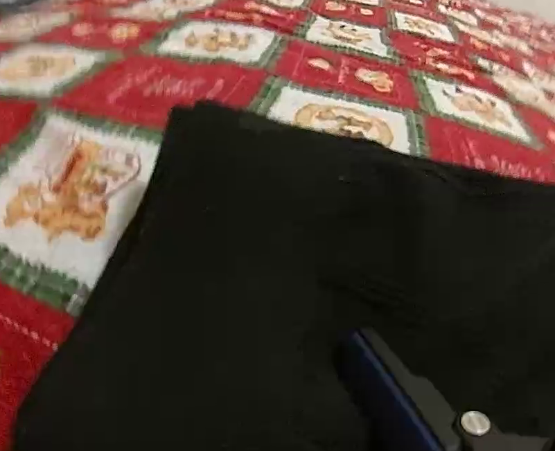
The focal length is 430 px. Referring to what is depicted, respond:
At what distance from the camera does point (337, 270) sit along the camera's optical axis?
0.121 m

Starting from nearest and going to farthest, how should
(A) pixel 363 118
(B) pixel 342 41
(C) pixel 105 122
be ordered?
(C) pixel 105 122 → (A) pixel 363 118 → (B) pixel 342 41

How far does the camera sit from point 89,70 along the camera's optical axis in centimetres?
23.1

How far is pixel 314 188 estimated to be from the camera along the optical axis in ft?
0.426

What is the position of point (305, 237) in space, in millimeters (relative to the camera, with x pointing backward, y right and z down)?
(-124, 8, 4)

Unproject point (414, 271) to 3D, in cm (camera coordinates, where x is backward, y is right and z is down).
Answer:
(-12.4, 4.2, 1.4)

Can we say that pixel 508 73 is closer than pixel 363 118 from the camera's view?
No

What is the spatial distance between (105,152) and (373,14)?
44.5 centimetres

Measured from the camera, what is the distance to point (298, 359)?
0.330 feet

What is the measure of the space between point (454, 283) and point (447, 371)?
27 mm

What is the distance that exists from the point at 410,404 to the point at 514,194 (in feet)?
0.333

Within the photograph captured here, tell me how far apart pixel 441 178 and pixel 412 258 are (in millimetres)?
35

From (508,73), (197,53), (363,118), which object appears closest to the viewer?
(363,118)

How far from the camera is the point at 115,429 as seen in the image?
7.6 cm

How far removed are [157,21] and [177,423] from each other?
0.348m

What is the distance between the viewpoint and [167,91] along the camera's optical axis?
217 millimetres

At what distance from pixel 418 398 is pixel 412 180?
76 millimetres

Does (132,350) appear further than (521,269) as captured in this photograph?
No

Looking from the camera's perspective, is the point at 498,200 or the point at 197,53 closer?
the point at 498,200

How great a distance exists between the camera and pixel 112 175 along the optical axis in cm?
15.7

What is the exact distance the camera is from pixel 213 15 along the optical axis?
0.361 metres

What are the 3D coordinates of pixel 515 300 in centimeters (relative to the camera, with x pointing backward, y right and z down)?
(-12.4, 8.1, 2.4)

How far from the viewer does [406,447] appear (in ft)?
0.256
